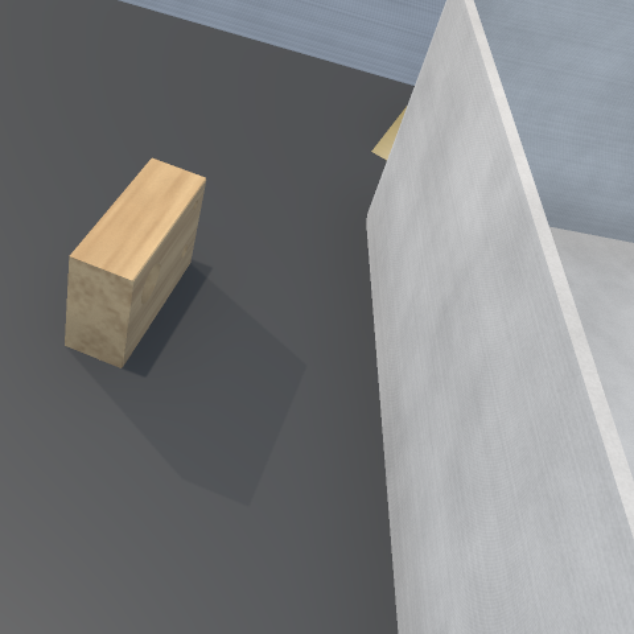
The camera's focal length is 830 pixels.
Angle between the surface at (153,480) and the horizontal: 0 degrees
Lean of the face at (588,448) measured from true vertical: 0 degrees
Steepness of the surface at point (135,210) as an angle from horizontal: 0 degrees
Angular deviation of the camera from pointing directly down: 48 degrees
